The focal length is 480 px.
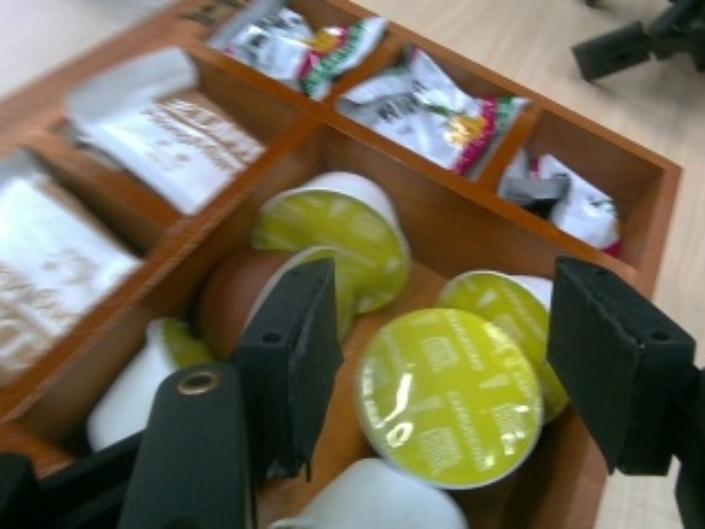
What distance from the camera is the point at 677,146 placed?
26.3cm

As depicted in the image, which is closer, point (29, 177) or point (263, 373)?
point (263, 373)

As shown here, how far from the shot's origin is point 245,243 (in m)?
0.16

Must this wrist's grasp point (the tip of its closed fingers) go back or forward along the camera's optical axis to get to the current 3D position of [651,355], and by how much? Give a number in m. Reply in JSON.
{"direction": "back", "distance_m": 0.047}

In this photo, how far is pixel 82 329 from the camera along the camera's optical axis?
12.2cm

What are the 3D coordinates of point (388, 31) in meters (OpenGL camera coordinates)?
(0.016, 0.098, -0.200)

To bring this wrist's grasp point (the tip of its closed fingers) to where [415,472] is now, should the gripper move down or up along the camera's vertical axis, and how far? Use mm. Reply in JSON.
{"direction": "down", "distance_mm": 46}

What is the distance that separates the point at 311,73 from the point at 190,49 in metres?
0.04

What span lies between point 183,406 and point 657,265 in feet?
0.49

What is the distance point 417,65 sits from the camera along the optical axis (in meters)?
0.20

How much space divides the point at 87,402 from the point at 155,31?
0.14 metres

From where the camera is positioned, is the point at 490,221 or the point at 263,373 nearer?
the point at 263,373

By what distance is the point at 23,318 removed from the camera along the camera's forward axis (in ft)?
0.45

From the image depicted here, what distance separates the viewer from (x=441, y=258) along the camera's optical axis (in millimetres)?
187

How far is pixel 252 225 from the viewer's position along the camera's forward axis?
16.0 centimetres

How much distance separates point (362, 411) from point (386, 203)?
0.239 feet

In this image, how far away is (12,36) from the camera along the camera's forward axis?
246 millimetres

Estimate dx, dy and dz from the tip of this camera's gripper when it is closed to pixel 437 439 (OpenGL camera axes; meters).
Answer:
(0.002, -0.039, -0.014)

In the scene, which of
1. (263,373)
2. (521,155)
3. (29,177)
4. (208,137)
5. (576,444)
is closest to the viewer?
(263,373)

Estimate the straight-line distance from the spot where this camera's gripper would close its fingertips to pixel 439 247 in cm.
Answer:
7.4

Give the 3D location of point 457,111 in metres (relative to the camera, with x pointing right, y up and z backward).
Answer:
(0.043, 0.062, -0.190)

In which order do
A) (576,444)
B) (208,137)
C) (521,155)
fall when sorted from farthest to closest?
(521,155)
(208,137)
(576,444)

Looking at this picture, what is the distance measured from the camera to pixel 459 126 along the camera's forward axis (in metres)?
0.19

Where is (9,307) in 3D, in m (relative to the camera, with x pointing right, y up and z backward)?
(-0.092, -0.012, -0.139)

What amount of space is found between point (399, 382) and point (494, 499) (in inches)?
2.28

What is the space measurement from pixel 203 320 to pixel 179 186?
0.04 meters

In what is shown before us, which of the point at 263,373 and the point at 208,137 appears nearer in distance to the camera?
the point at 263,373
